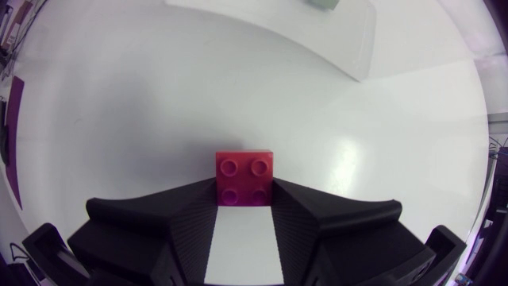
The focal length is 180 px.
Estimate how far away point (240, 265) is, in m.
0.134
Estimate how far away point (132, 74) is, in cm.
14.3
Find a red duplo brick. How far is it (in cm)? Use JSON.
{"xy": [245, 178], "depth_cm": 9.7}
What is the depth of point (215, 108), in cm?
14.1
